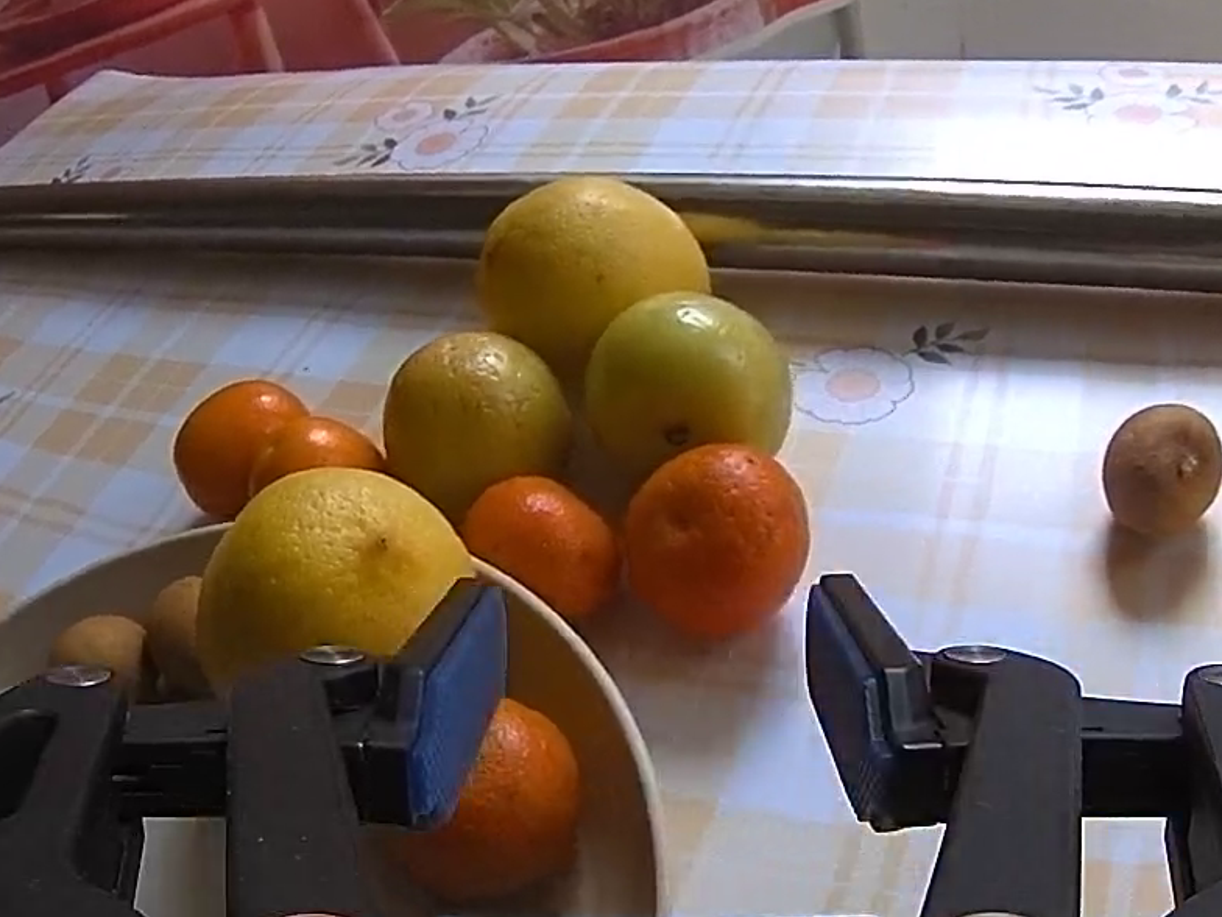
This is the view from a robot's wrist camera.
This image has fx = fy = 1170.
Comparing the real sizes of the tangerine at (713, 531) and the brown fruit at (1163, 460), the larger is the tangerine.
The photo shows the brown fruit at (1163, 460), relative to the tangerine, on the right.
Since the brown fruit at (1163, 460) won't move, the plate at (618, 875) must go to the right in the image to meet it.
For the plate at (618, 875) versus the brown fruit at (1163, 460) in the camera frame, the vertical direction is down.
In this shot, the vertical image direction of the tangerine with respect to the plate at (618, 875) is up.
